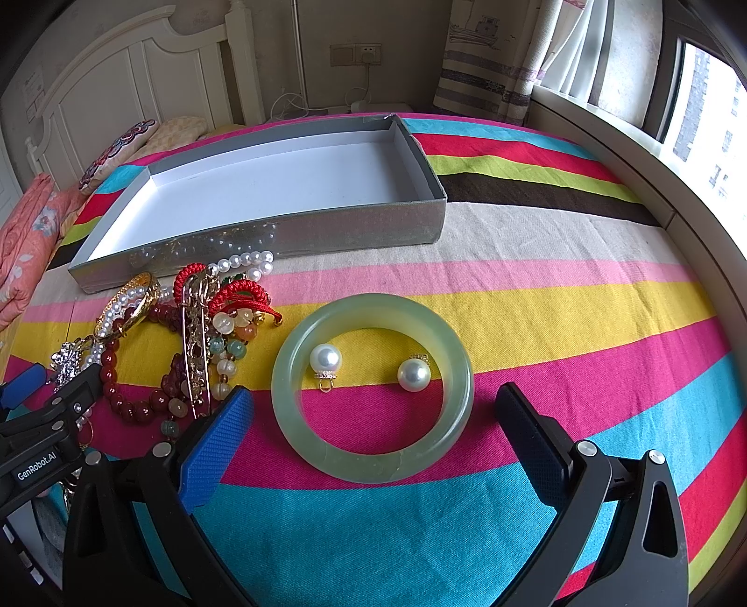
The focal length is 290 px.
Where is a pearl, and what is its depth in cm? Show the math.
Position in the image: (413, 374)
Edge pixels: (397, 375), (430, 375)
Apparent span = 430 − 397 = 33 px
Physical span ≈ 1.3 cm
Distance from the camera = focal length × physical span / apparent span = 290 × 1.3 / 33 = 11.4 cm
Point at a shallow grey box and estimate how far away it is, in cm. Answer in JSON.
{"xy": [346, 182], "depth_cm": 20.9}
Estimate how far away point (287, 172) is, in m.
0.224
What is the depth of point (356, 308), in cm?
12.1
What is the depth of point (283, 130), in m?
0.240
